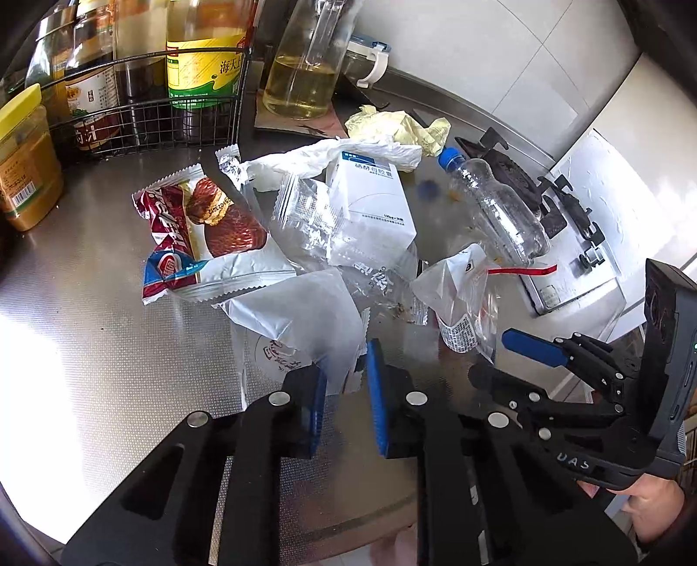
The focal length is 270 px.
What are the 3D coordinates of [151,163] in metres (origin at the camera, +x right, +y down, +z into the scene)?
(-0.165, -0.097, 0.163)

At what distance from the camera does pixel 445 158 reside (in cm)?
26.7

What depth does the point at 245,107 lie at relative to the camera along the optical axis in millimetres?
241

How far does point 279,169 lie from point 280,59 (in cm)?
15.7

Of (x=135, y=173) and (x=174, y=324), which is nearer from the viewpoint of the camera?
(x=174, y=324)

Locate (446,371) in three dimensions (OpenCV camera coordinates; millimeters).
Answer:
(66, 61, 164)

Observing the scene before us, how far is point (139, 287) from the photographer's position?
0.396ft

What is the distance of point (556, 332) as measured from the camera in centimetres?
23.9

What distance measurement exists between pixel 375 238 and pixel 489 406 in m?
0.146

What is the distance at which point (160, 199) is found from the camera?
4.59 inches

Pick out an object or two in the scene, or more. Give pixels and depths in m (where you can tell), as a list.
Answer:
- empty plastic bottle [497, 205]: 0.225 m
- gas burner [514, 170]
- white plastic bag [301, 322]
- steel counter [109, 348]
- yellow-lidded jar [26, 170]
- red snack wrapper [192, 235]: 0.128 m

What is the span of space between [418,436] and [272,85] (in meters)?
0.311

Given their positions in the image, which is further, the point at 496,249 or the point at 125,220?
the point at 496,249

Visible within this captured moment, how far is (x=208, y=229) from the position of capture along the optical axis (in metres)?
0.132

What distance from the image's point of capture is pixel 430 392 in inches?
6.00

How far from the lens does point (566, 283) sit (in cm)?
29.1

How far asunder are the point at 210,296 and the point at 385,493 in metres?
0.138
